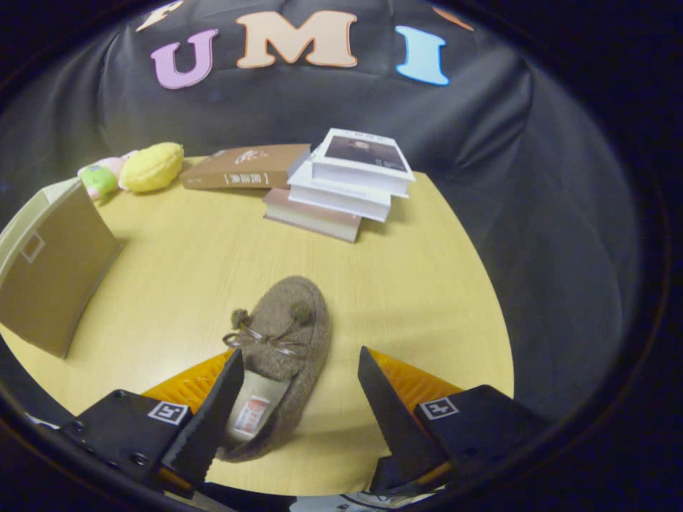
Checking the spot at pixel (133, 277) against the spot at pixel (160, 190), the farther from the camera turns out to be the spot at pixel (160, 190).
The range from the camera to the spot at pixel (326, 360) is 24.8 centimeters.
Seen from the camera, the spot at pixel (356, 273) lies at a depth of 34.4 centimeters.
